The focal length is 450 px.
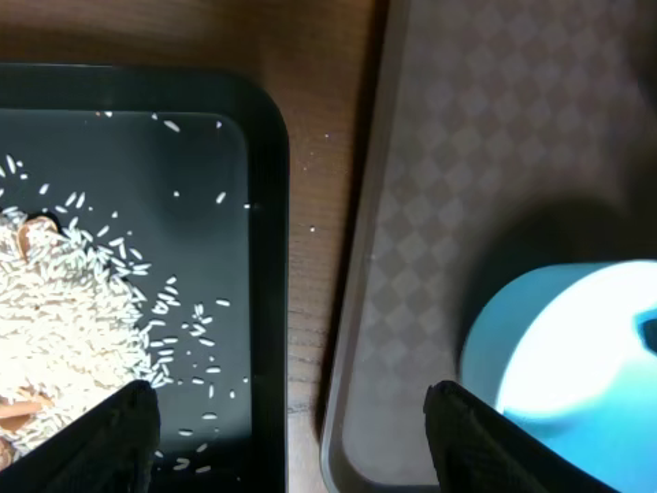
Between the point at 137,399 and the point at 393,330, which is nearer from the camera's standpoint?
the point at 137,399

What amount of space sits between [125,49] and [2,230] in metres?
0.09

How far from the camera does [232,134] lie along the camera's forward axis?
183mm

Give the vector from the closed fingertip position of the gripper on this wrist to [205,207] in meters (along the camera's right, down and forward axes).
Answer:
(-0.043, -0.050, 0.091)

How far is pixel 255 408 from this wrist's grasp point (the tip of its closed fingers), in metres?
0.12

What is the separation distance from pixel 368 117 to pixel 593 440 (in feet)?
0.65

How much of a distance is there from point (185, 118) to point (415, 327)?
14.5cm

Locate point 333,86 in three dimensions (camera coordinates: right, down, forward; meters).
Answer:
(0.002, -0.069, 0.194)

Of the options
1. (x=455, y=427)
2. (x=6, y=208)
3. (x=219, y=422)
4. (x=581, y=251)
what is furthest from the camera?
(x=581, y=251)

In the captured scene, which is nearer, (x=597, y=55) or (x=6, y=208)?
(x=6, y=208)

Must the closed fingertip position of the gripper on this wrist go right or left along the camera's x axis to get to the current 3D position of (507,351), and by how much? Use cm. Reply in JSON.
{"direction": "right", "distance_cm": 8.5}

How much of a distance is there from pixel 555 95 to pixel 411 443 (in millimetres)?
188

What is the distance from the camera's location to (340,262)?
21.0 cm

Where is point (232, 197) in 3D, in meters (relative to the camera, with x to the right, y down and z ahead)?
(-0.042, -0.021, 0.188)

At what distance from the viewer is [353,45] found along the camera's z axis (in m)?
0.19

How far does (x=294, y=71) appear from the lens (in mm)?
188

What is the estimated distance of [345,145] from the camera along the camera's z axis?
200 mm

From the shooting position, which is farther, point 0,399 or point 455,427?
point 0,399

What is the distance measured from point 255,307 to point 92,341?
0.07 meters

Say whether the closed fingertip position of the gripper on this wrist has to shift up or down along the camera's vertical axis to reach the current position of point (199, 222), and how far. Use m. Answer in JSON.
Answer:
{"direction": "up", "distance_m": 0.044}

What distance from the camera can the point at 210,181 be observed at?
0.18m

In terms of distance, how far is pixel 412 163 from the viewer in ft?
0.68

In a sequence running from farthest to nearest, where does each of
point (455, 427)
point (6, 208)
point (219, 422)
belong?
point (219, 422) → point (6, 208) → point (455, 427)

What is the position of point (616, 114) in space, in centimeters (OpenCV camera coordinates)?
(14.3, -6.6, 23.2)

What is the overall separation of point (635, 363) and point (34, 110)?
11.70 inches

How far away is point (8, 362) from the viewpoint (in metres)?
0.17

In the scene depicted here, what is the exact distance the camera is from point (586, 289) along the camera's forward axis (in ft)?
0.71
